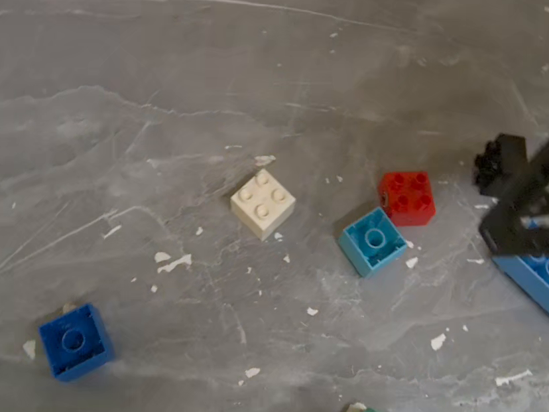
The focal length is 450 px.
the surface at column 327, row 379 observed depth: 27.0 cm
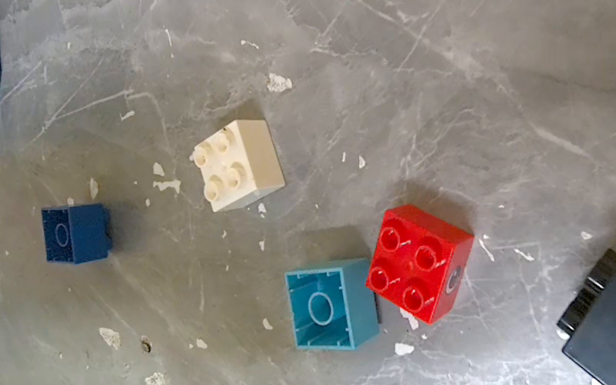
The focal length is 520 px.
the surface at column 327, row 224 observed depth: 24.6 cm
